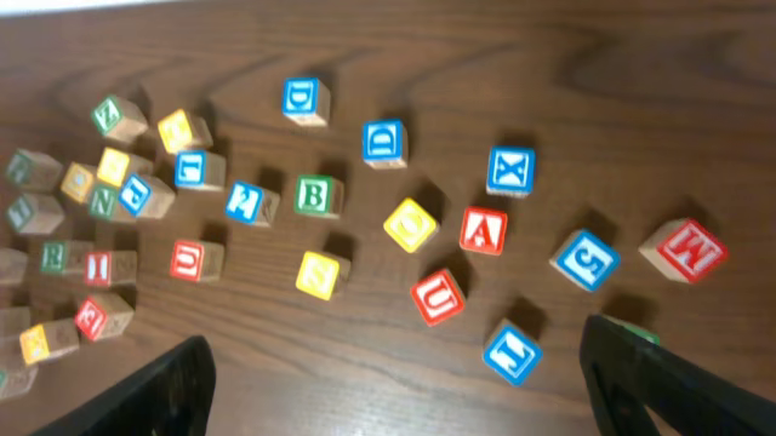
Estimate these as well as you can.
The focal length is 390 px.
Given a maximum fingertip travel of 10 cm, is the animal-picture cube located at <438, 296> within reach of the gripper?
No.
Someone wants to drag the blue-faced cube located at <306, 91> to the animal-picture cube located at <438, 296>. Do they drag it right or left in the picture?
right
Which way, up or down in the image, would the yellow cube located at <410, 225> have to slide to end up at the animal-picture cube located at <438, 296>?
down
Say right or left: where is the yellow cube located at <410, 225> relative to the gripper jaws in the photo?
right
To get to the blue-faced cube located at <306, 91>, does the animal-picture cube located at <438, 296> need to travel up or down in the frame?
up
